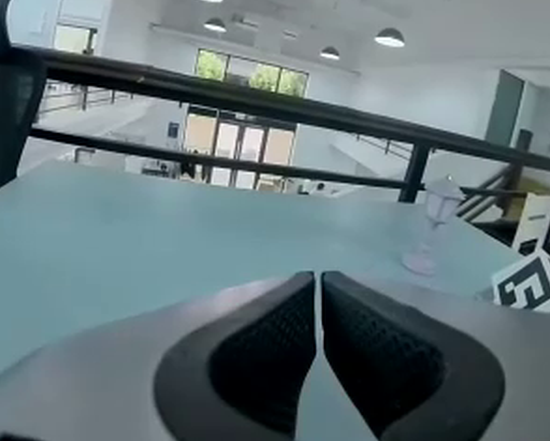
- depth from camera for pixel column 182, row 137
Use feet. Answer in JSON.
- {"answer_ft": 24.5}
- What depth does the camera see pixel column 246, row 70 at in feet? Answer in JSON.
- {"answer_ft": 19.6}
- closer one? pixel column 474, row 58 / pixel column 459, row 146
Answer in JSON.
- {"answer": "pixel column 459, row 146"}
